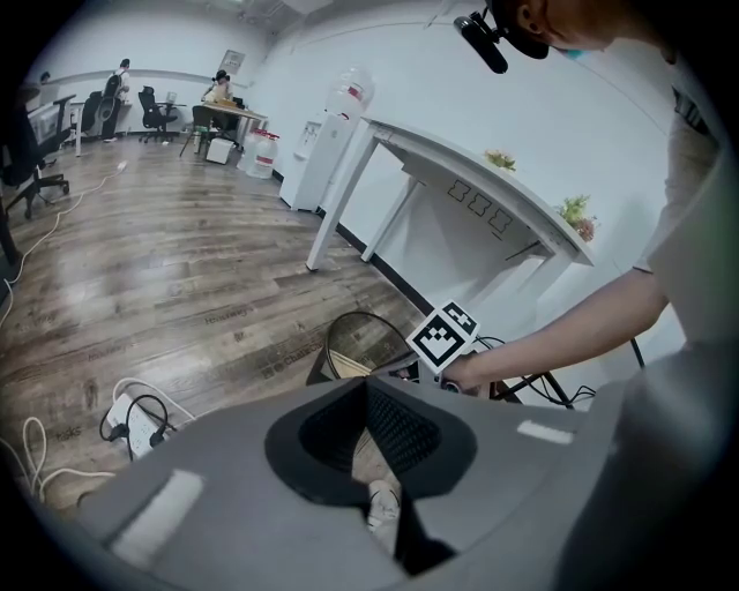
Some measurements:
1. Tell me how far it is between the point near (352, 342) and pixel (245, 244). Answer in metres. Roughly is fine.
0.75 m
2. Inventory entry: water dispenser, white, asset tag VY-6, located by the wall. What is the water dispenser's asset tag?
The water dispenser's asset tag is VY-6.
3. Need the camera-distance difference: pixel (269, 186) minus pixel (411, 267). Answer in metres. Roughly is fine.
0.41 m
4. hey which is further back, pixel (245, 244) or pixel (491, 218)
pixel (245, 244)
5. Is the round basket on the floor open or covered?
Open at the top
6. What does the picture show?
A fisheye view of a bright office with a wood-look floor, a white table, a water dispenser, people in the background, and someone's hand beside a cube with black-and-white markers.
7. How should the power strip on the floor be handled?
Keep it dry and hold the plugs, not the cords, when unplugging anything.
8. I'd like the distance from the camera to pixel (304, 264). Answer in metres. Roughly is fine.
0.92 m
